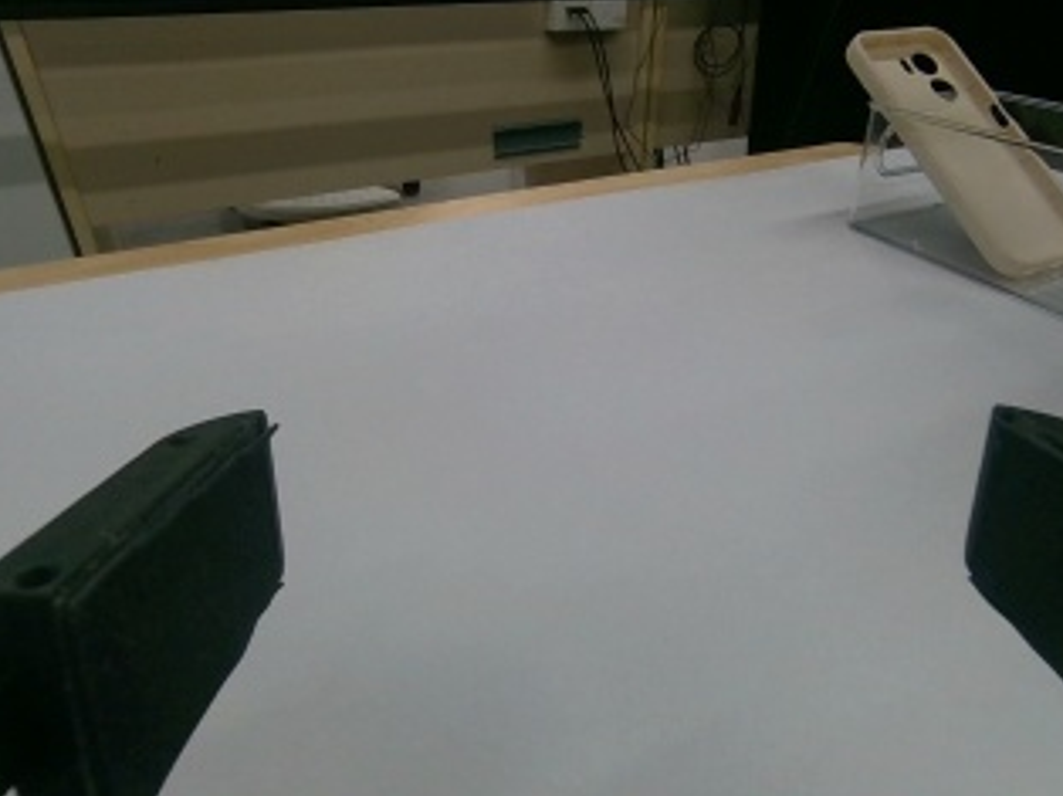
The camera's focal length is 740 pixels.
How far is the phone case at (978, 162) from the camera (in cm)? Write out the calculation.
Real size ≈ 16.9 cm
Edges: (879, 31), (1057, 266)
Apparent size = √((1057 - 879)² + (266 - 31)²) = 295 px
Distance = focal length × real size / apparent size = 740 × 16.9 / 295 = 42.4 cm
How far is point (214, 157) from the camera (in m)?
1.319
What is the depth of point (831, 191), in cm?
51.4
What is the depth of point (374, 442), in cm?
25.9
